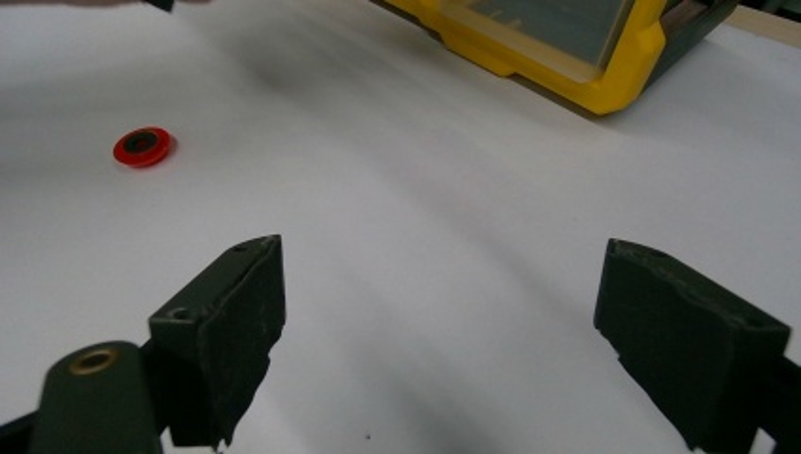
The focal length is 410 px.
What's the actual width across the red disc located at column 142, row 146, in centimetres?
3.0 centimetres
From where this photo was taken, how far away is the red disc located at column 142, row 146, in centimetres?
22.4 centimetres
